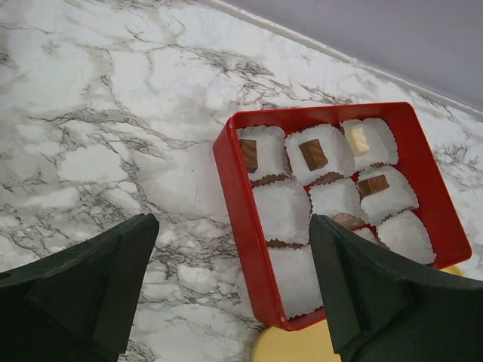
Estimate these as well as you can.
Is the red box at (436, 213) to the gripper's left or to its right?
A. left
B. right
B
Forward distance along the gripper's axis, fingertips to the red box at (436, 213)?
A. 0.20 metres
B. 0.12 metres
C. 0.07 metres
D. 0.04 metres
B
